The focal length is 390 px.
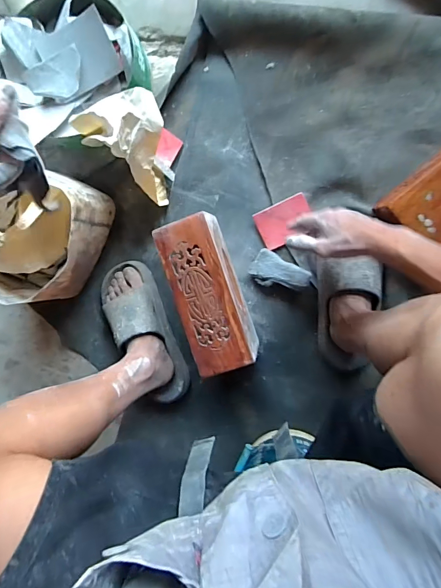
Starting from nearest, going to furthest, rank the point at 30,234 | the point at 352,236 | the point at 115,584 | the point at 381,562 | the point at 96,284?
1. the point at 381,562
2. the point at 115,584
3. the point at 352,236
4. the point at 30,234
5. the point at 96,284

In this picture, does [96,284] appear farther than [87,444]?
Yes

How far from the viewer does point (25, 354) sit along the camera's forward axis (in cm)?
83.5

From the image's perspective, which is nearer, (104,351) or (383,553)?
(383,553)

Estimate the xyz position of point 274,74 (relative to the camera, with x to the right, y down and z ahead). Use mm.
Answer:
(102, -414, 692)

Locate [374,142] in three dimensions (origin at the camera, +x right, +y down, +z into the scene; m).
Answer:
(0.276, -0.272, 0.672)

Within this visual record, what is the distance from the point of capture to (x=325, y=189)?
69.5 cm

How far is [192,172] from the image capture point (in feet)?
2.40

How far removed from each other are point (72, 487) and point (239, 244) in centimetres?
46.8

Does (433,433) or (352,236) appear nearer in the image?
(433,433)

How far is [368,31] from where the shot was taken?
2.053 ft

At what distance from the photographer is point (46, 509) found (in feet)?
1.28

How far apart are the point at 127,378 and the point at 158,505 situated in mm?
223

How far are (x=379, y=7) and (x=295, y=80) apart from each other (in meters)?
0.18

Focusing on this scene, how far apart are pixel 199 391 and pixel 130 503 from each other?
34.9cm

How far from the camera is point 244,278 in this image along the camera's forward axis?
2.415 ft

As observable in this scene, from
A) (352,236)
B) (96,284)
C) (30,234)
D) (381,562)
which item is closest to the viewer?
(381,562)

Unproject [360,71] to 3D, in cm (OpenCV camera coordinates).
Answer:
(24.8, -39.5, 65.3)

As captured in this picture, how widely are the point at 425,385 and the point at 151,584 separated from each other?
0.793 ft

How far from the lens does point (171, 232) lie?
0.63m

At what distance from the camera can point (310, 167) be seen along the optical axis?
69.3 cm

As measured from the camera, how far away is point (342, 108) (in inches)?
26.47

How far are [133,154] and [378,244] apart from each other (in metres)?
0.39
